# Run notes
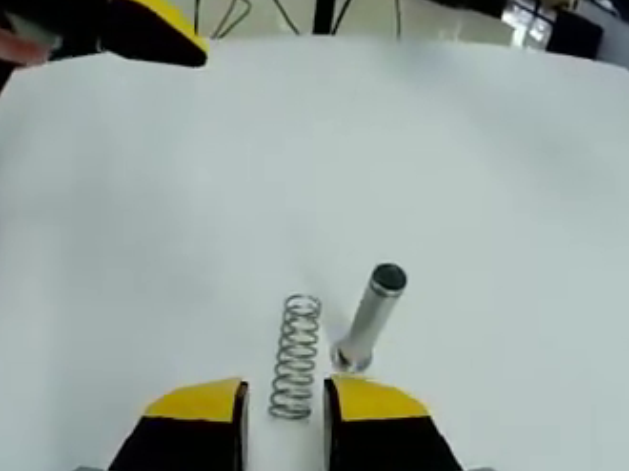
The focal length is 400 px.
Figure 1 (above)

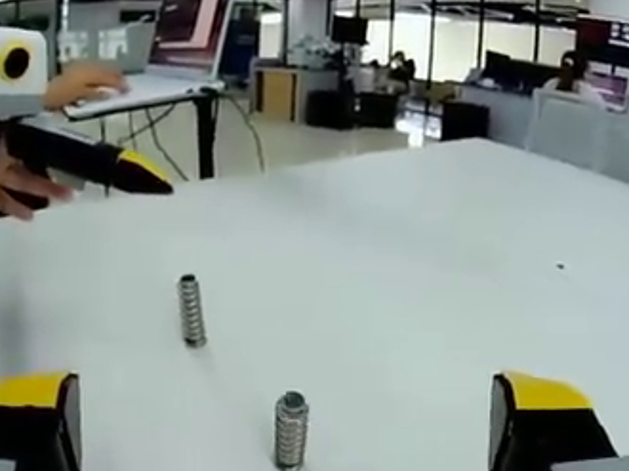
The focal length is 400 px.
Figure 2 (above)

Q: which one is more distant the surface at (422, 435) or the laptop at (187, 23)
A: laptop at (187, 23)
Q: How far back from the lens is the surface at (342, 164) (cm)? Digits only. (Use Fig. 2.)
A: 77.2
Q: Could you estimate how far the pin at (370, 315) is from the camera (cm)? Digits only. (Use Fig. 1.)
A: 13.0
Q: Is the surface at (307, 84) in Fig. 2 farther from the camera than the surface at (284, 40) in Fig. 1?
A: Yep.
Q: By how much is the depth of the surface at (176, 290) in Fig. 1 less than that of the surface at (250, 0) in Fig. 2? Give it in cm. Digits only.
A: 476.7
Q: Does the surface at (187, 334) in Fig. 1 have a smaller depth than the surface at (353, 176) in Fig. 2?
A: Yep.
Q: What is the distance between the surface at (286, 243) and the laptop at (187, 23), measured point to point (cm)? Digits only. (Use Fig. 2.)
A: 51.8
